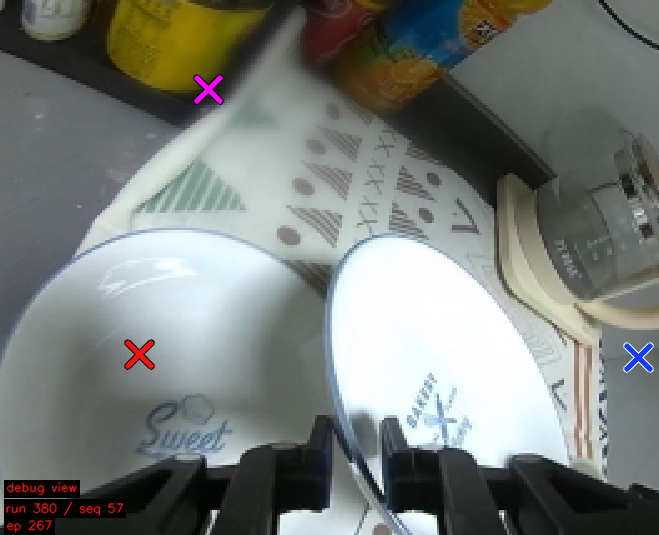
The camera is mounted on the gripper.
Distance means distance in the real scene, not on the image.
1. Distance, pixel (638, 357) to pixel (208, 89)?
115.1 centimetres
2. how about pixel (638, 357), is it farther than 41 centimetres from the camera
yes
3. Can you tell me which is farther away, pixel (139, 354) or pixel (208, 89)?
pixel (208, 89)
